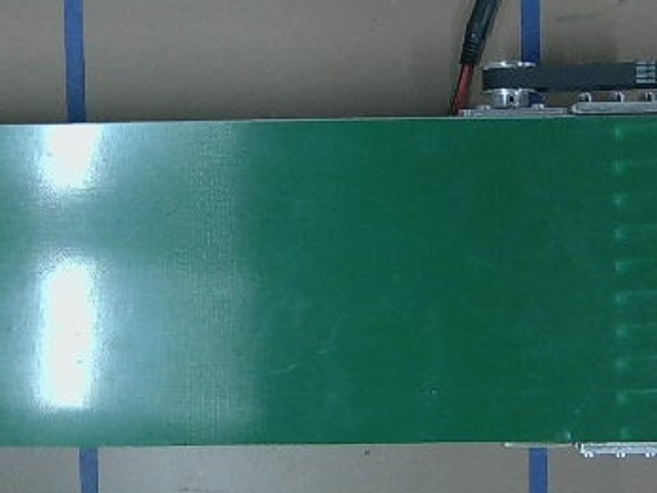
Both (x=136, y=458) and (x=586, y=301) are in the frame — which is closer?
(x=586, y=301)

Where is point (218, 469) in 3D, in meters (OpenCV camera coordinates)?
(-0.059, 0.120, 0.481)

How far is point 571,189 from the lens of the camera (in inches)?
15.12

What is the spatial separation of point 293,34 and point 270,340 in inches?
6.39

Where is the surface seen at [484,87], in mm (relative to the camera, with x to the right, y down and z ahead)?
(75, -76, 414)

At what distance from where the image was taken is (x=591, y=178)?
382 millimetres

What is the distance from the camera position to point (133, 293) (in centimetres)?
41.5

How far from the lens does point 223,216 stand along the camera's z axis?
40.7 cm

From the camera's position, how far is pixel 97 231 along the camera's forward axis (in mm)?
415

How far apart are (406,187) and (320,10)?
0.399ft

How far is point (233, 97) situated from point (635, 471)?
29.1 cm

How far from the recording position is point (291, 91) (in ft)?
1.515

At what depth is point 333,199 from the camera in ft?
1.311

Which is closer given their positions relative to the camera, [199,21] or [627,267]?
[627,267]

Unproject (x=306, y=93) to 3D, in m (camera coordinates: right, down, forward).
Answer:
(-0.011, -0.080, 0.461)

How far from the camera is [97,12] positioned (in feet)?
1.547

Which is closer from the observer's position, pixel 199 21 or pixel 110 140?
pixel 110 140

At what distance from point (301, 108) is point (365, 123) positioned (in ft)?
0.252

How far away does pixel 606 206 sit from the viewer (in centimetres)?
38.2

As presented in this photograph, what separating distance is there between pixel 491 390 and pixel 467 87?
157 mm

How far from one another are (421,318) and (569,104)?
0.128 metres
